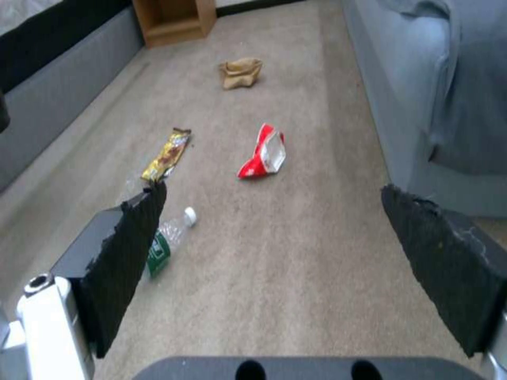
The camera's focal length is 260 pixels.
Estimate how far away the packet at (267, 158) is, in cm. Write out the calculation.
Physical size ≈ 8.1 cm
Endpoints: (254, 151), (281, 165)
Size in pixels = √((281 - 254)² + (165 - 151)²) = 30 px
Depth = focal length · physical size / size in pixels = 260 · 8.1 / 30 = 70.2 cm
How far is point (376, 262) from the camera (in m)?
0.50
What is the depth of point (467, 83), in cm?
33.4
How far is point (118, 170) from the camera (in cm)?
85.7
